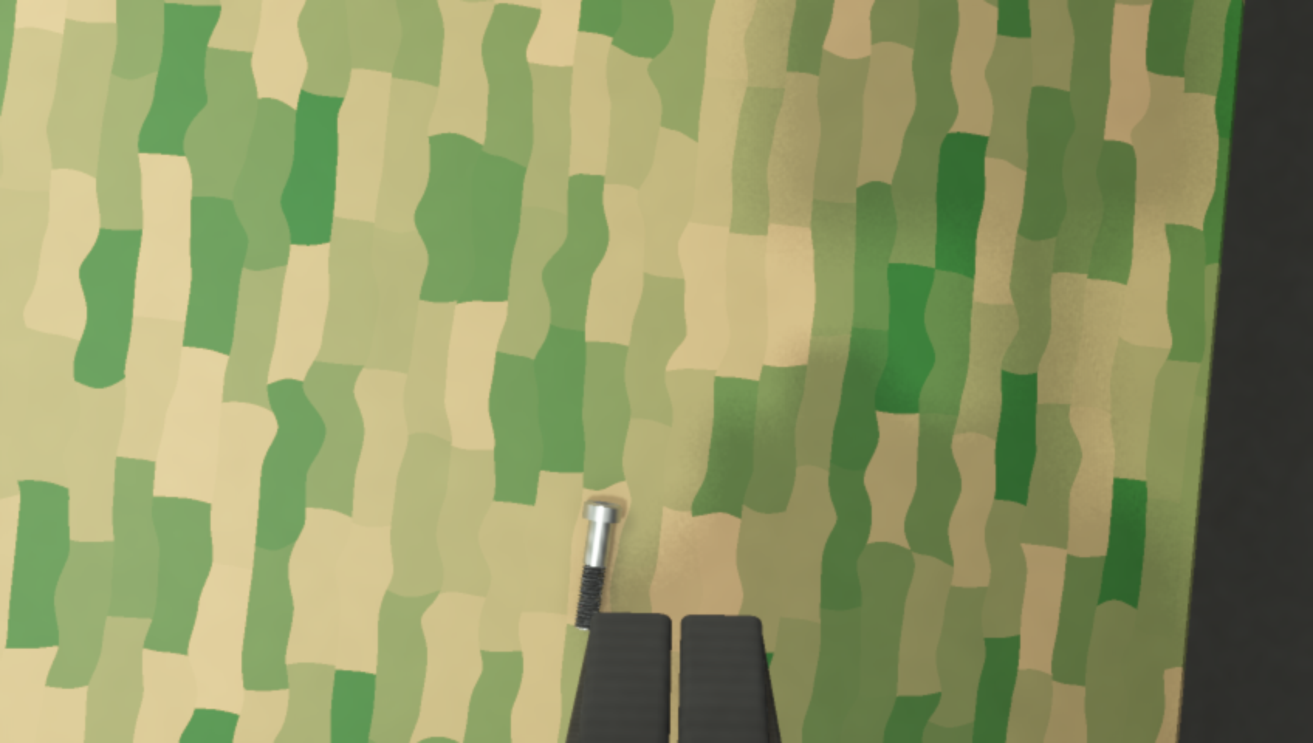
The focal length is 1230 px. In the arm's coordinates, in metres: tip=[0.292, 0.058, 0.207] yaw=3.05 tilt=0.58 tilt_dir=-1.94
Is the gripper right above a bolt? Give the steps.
Bolt: at (595, 558)
Spot straight below the gripper: (554, 521)
Error right in the image ≈ 0.008 m
Error up in the image ≈ -0.006 m
Image right, in the arm's axes = (cos(yaw), sin(yaw)) = (cos(3.05), sin(3.05)) = (-0.996, 0.091)
Image up, in the arm's axes = (-sin(yaw), cos(yaw)) = (-0.091, -0.996)
Move = error right * image right + error up * image up = 0.008 * (-0.996, 0.091) + (-0.006) * (-0.091, -0.996) = (-0.007, 0.007) m
Target = tip + move = (0.292, 0.058) + (-0.007, 0.007) = (0.285, 0.065) m
Length of the move = sqrt((-0.007)^2 + 0.007^2) = 0.010 m
Lined up (within 0.02 m)? 0.010 < 0.02, so yes
